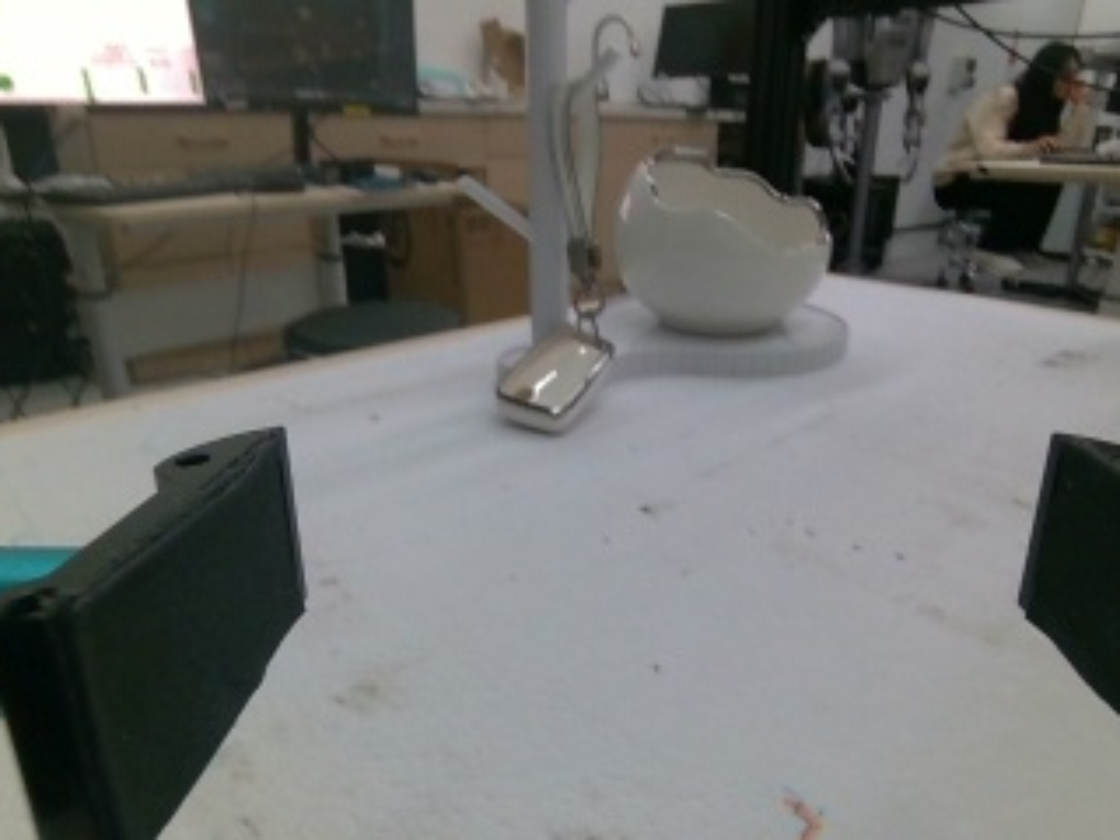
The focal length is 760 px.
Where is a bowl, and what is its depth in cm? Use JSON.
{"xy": [722, 243], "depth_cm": 42.6}
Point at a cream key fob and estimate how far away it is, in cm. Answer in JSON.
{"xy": [544, 390], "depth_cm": 36.7}
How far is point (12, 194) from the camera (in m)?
1.38
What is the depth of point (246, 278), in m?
1.89
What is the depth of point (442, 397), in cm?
40.0
